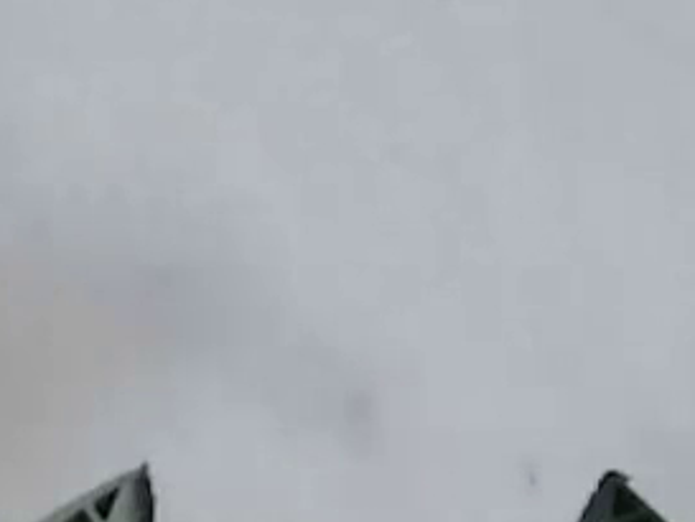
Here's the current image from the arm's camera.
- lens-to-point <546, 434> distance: 194 mm
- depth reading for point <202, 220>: 193 mm
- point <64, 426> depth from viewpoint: 176 mm
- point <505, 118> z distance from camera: 211 mm
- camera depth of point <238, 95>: 202 mm
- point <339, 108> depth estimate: 205 mm
